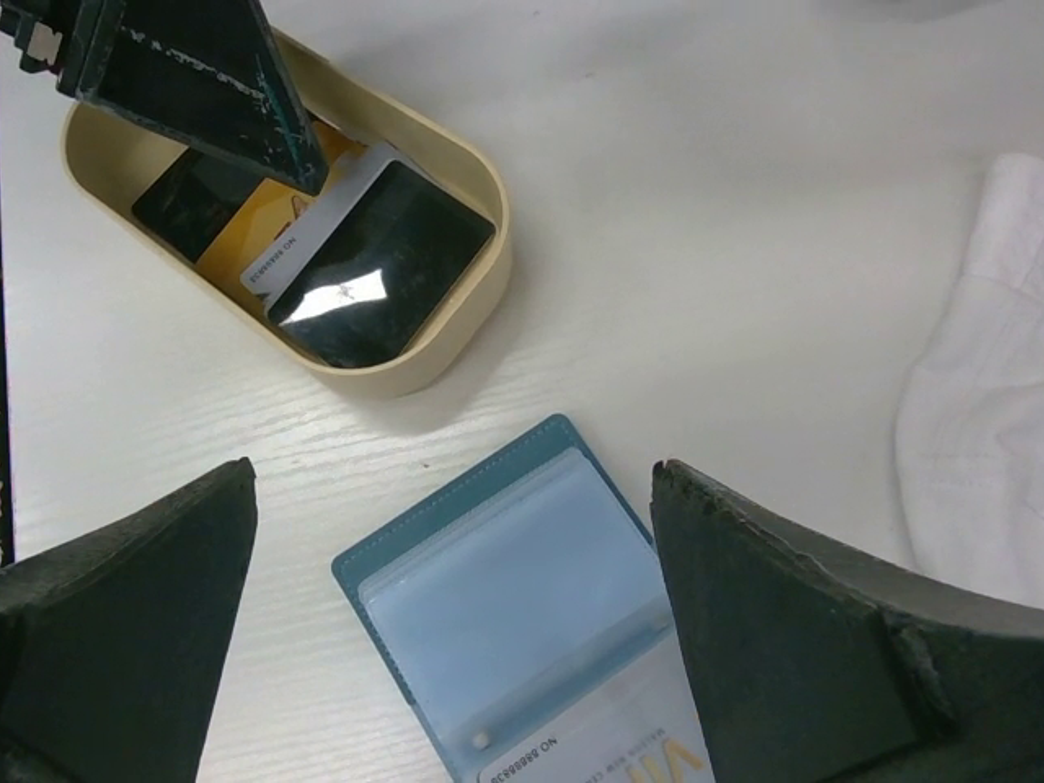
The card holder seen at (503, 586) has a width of 10 cm.
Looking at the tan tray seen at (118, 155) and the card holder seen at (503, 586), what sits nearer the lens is the card holder.
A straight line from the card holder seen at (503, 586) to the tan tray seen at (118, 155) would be 25 cm long.
